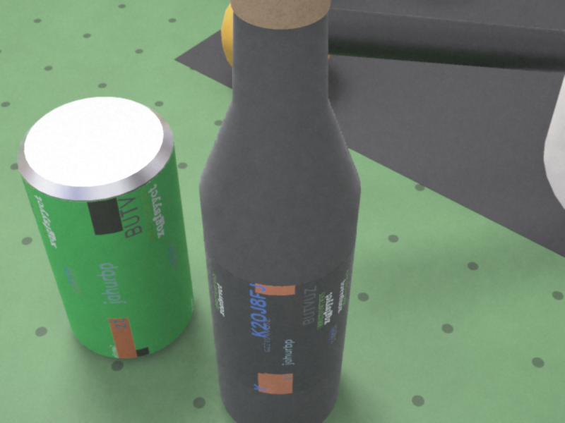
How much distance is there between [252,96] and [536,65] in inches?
8.08

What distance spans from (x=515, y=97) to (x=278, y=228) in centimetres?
34.1

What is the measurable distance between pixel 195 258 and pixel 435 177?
0.162 meters

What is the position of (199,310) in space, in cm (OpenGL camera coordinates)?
(-4.5, -5.4, -41.5)

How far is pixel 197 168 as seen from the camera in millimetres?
493

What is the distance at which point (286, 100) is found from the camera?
0.780 ft

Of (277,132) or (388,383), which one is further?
(388,383)

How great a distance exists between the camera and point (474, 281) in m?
0.430

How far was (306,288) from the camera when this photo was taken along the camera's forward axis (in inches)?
11.18

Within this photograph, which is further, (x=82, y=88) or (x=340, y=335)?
(x=82, y=88)

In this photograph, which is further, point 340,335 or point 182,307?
point 182,307

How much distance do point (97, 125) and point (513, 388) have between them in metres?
0.237

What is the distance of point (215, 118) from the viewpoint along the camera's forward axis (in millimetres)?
529

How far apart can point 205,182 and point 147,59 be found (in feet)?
1.072

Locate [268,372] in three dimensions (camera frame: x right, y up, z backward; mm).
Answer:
(-6, -68, -323)

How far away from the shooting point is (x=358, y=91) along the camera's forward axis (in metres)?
0.550

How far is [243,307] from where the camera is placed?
0.295 metres

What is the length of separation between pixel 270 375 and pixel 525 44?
0.205 metres

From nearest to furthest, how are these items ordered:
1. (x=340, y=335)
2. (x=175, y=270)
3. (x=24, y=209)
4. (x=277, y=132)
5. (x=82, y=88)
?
(x=277, y=132)
(x=340, y=335)
(x=175, y=270)
(x=24, y=209)
(x=82, y=88)

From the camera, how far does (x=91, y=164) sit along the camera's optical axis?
1.035 ft

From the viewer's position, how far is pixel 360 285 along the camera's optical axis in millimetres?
427

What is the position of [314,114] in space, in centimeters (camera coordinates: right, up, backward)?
(1.0, 3.1, -24.7)

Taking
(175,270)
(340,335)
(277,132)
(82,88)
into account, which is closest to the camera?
(277,132)
